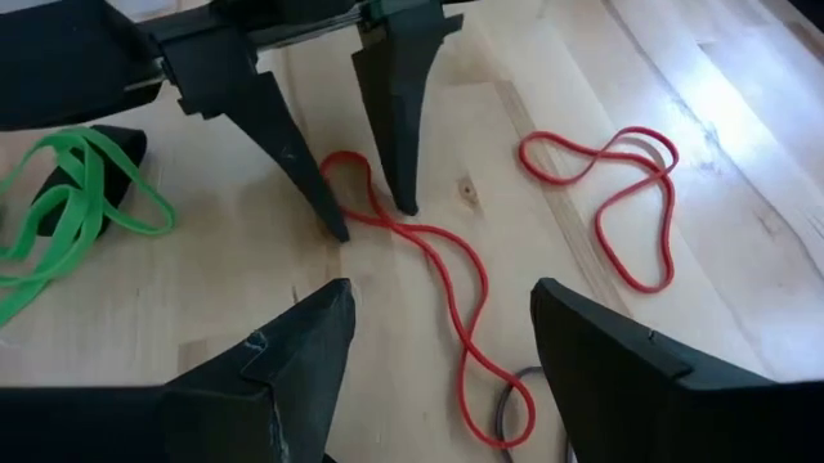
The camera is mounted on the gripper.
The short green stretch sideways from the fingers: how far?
131 mm to the left

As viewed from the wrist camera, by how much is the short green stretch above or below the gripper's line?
9 mm up

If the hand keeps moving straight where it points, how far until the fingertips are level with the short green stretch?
52 mm

